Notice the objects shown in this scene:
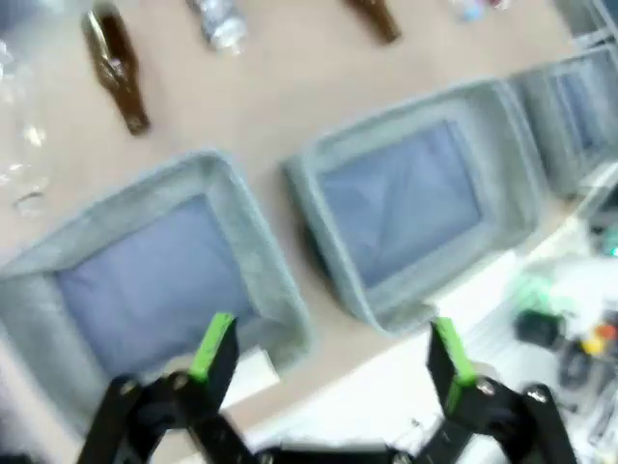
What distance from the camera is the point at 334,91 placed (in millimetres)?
416

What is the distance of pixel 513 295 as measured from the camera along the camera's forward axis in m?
0.657

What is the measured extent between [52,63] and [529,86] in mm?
689

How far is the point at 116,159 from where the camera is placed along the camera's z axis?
360 mm

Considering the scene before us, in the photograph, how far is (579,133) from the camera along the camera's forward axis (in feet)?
1.695

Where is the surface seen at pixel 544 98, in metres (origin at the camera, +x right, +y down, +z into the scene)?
(0.352, -0.208, 0.411)

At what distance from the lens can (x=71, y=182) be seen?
0.347 meters

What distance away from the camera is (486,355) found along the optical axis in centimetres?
64.7

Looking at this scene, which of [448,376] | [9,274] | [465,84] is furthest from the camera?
[465,84]

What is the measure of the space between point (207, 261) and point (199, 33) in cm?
28.8

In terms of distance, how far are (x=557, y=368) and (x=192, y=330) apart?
34.52 inches

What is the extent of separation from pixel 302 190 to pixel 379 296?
16.9 cm

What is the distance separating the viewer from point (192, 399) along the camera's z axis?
0.090 metres

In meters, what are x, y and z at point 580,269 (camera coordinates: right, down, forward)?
(0.600, 0.071, 0.607)

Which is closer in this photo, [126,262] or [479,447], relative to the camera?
[126,262]

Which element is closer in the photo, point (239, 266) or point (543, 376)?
point (239, 266)

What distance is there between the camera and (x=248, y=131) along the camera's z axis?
394 millimetres

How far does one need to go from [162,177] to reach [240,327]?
188 mm

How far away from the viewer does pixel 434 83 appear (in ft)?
1.464

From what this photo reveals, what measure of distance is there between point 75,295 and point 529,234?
0.566m

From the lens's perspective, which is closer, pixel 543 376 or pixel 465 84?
pixel 465 84

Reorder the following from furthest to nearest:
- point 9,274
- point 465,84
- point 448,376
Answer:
1. point 465,84
2. point 9,274
3. point 448,376

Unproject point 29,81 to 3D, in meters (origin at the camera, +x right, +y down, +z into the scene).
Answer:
(-0.378, -0.210, 0.329)
